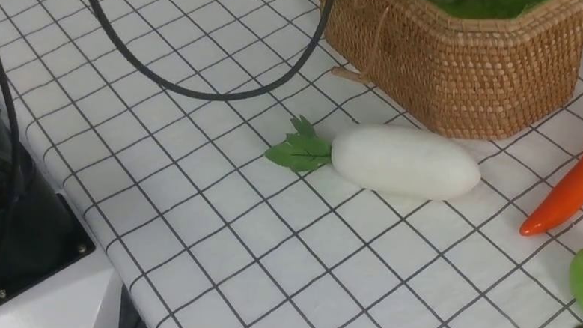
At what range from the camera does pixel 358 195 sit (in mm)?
589

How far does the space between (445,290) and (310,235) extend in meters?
0.123

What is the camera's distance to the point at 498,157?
591mm

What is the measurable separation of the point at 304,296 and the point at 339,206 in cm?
9.2

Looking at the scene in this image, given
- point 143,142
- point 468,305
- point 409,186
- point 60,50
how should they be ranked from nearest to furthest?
1. point 468,305
2. point 409,186
3. point 143,142
4. point 60,50

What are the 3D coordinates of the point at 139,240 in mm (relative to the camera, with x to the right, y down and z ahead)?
(-129, 66, 591)

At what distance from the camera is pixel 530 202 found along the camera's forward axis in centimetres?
55.3

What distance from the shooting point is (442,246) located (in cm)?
53.9

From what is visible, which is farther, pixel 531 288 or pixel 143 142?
pixel 143 142

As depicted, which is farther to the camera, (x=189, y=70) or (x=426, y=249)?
(x=189, y=70)

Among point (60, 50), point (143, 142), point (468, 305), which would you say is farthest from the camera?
point (60, 50)

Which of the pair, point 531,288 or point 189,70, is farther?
point 189,70

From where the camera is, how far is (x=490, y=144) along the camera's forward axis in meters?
0.602

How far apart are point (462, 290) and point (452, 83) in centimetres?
17.2

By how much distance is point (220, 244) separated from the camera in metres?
0.576

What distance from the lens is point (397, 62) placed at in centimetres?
60.7

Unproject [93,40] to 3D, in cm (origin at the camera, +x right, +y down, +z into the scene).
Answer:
(-21.7, -13.5, 79.3)

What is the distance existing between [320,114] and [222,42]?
6.42 inches

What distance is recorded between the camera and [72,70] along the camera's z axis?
0.762 meters

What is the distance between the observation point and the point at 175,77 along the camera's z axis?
0.731 metres

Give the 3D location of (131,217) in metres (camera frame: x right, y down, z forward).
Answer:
(-0.140, 0.048, 0.611)

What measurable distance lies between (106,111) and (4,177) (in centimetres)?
22.1

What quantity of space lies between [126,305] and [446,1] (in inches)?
16.35
